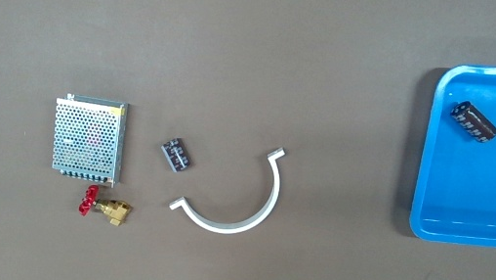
The straight-line distance between the tray located at (437, 213) and the capacitor located at (475, 120) is 15cm.
Taking its longest dimension, the capacitor located at (475, 120) measures about 7cm.
